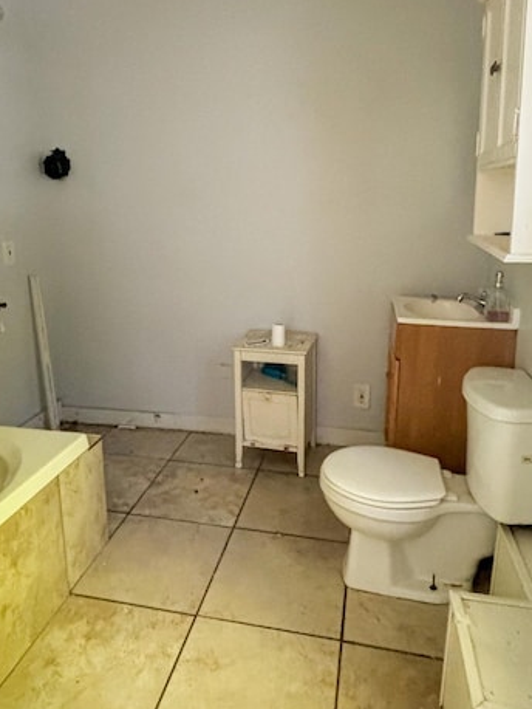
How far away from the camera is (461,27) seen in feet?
7.22

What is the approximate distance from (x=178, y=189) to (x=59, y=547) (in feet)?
5.69

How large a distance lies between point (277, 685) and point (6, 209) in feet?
7.60

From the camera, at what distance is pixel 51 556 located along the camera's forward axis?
1767mm

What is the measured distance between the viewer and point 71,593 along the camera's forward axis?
1.87 metres

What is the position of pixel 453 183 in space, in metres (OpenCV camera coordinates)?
(0.87, -0.81, 2.40)

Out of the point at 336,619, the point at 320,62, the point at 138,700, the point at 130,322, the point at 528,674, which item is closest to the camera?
the point at 528,674

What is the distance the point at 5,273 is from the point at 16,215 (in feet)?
0.99

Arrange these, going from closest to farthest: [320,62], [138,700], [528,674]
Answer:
[528,674], [138,700], [320,62]

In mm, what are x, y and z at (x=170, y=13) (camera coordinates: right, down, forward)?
(-472, -1687, 2384)

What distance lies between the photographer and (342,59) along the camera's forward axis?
2.32m

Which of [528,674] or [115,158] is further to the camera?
[115,158]

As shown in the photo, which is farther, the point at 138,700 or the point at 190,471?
the point at 190,471

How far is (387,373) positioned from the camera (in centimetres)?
264

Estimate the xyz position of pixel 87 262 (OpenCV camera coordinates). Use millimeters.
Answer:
(-1006, -533, 2856)

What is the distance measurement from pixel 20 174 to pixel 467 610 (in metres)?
2.64

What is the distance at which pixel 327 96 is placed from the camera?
238 centimetres

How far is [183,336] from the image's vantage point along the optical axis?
2902 millimetres

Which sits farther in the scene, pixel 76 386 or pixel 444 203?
pixel 76 386

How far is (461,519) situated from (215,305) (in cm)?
157

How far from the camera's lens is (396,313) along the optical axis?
2.19 metres

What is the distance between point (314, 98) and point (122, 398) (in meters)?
1.95

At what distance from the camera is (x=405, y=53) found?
227cm
